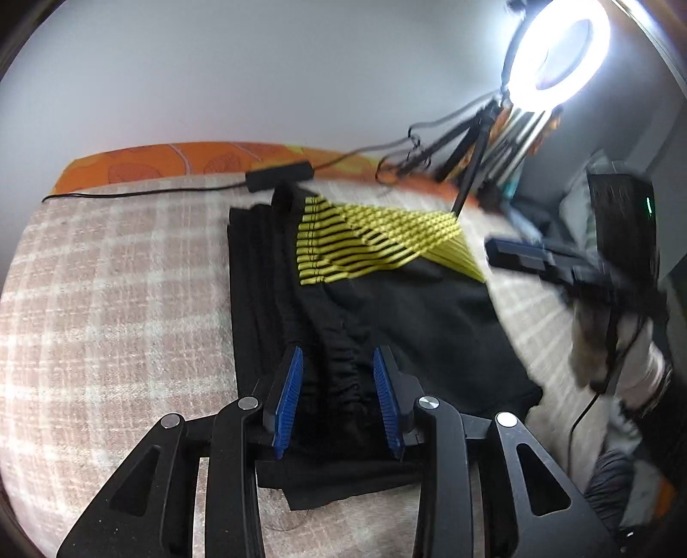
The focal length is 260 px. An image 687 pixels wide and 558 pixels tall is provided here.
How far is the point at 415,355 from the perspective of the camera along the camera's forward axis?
177 millimetres

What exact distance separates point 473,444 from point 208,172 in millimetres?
283

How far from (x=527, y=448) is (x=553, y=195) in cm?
92.2

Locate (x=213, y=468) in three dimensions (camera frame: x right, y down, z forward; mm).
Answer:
(-32, 46, 50)

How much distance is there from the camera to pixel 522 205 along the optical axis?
0.45 metres

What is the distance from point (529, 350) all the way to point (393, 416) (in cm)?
28.0

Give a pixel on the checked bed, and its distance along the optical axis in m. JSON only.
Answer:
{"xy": [112, 279], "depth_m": 0.129}

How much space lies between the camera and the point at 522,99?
0.23m

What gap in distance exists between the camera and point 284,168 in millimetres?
231

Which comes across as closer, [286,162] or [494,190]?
[286,162]

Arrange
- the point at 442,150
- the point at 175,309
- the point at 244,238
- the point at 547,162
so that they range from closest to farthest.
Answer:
the point at 175,309 → the point at 244,238 → the point at 442,150 → the point at 547,162

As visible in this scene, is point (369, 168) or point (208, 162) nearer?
point (208, 162)

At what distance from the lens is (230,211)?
0.19 m

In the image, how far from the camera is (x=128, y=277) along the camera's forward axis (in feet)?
0.44

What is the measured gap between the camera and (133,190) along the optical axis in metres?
0.17

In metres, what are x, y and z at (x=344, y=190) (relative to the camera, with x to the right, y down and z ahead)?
(0.005, -0.104, 0.276)

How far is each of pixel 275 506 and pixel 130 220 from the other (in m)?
0.22

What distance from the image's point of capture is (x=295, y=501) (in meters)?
0.10
